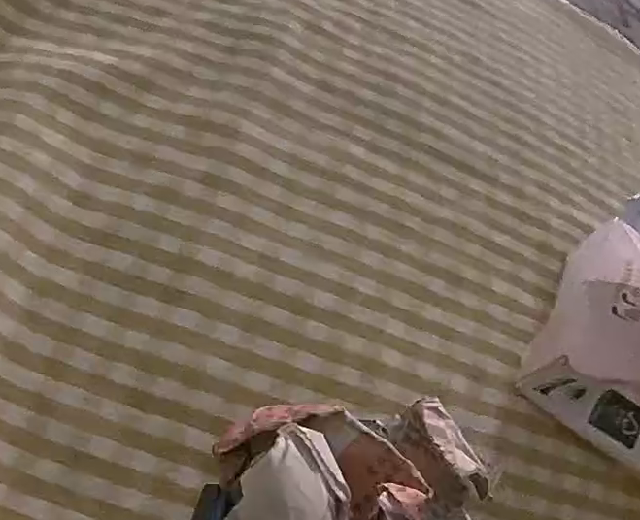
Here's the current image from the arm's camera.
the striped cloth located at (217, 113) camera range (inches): 7.5
